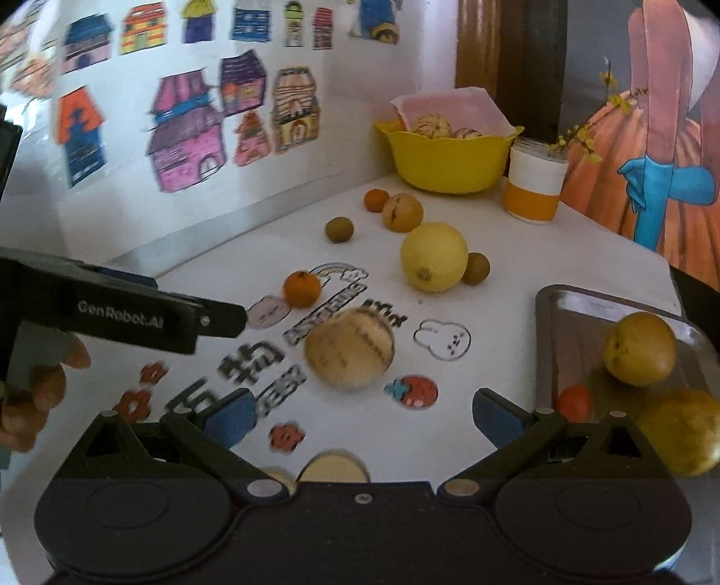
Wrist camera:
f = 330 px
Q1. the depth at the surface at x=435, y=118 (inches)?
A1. 15 inches.

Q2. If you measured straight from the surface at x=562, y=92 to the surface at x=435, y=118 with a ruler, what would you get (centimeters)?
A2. Roughly 43 centimeters in a straight line.

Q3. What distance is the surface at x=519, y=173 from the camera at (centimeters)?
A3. 38 centimeters or so.

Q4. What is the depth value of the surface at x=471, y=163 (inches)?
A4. Its depth is about 15 inches.

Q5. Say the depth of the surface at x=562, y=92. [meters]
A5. The camera is 0.51 meters from the surface at x=562, y=92.

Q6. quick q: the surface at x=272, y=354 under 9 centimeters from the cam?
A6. no

